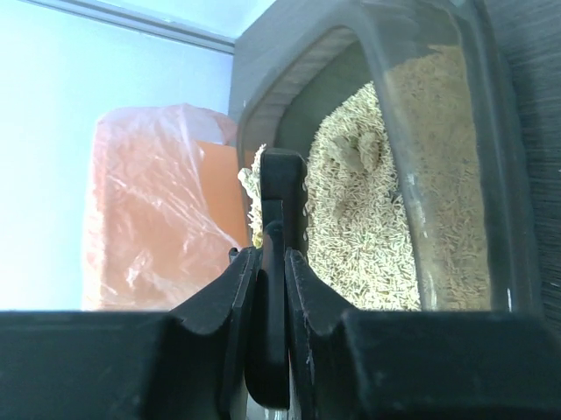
Pixel (55,78) lies at a distance from the scoop at (279,201) of about 74.0 centimetres.
The range from the camera to pixel (531,285) is 15.1 centimetres.
Of the two, pixel (428,171) and pixel (202,33), the one nearest the camera is pixel (428,171).
Between pixel (170,14) and the scoop at (279,201), the nearer to the camera turns out to be the scoop at (279,201).
The range from the camera to pixel (206,159) is 35.8 centimetres.
Pixel (170,14) and pixel (531,285) sit about 79.3 centimetres from each other.
A straight line from pixel (206,159) to pixel (428,171) would be 25.2 centimetres long.
The estimated depth of pixel (55,78) from the camera is 69.1 centimetres.
